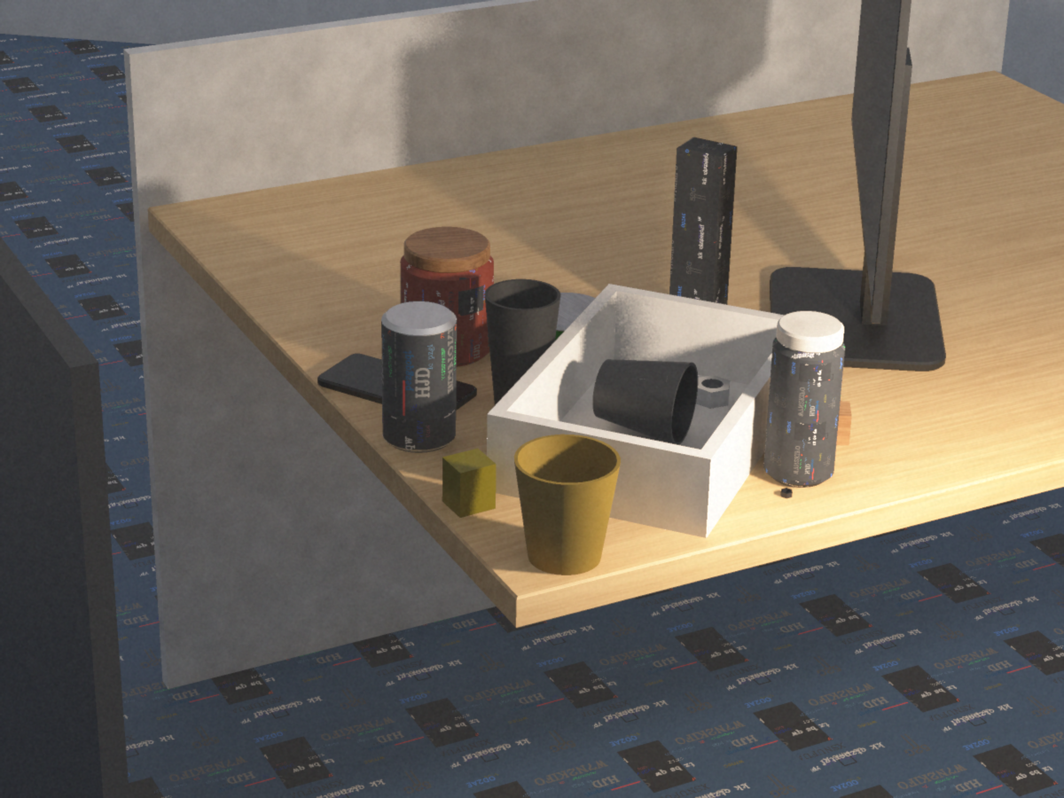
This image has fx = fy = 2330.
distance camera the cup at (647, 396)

Approximately 2.06 m

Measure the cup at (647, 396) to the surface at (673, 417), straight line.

Approximately 0.07 m

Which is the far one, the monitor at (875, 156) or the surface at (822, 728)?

The surface at (822, 728)

